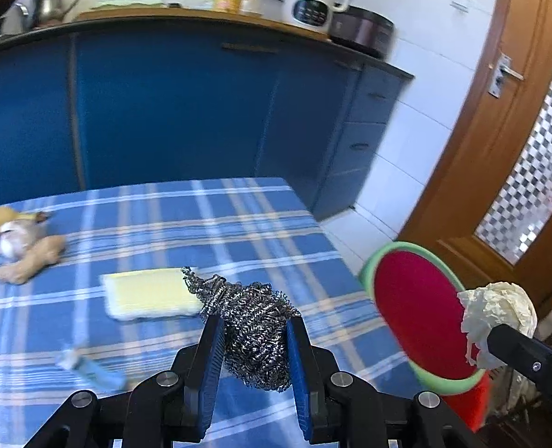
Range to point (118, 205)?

About 0.338 m from the camera.

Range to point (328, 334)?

About 0.263 m from the camera.

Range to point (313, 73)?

About 0.731 m from the camera.

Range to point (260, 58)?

About 0.590 m from the camera.

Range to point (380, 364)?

About 0.247 m from the camera.

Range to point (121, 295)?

About 0.220 m from the camera.

